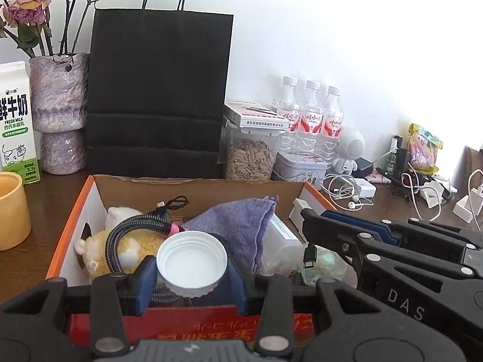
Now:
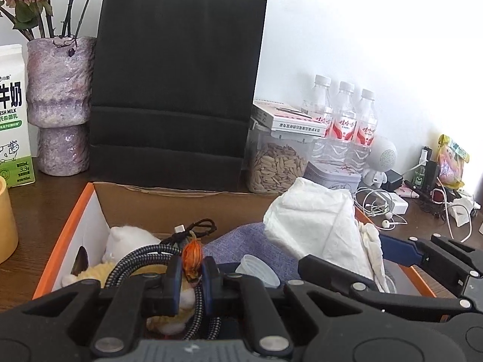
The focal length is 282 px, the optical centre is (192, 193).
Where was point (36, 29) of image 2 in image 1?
[37, 48]
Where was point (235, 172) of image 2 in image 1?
[212, 164]
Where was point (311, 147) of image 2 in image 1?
[280, 140]
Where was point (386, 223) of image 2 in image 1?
[352, 205]
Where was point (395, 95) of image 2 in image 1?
[361, 89]
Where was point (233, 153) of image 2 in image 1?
[210, 148]
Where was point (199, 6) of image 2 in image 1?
[176, 24]
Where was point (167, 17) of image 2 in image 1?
[149, 35]
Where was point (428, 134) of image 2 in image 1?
[398, 124]
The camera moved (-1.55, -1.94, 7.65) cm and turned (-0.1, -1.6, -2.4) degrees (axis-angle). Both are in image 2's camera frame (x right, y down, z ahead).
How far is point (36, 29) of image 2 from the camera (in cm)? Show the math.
Same point in image 1: (37, 48)
Lens distortion: too large to triangulate
Estimated depth ≈ 37.6 cm
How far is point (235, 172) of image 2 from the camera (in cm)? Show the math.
Same point in image 1: (212, 164)
Lens distortion: small
With the camera's turn undone = (212, 164) rotated by (0.1, 1.6, 2.4) degrees = (221, 164)
Disparity in x = 221 - 235 = -14 px
Pixels from centre = 221 - 192 = 29 px
Depth = (focal length · move right - pixels from centre · move ahead) / disparity = (282 · (-1.55) - 29 · 7.65) / (-14) = (-437.1 - 221.85) / (-14) = -658.95 / (-14) = 47.1 cm
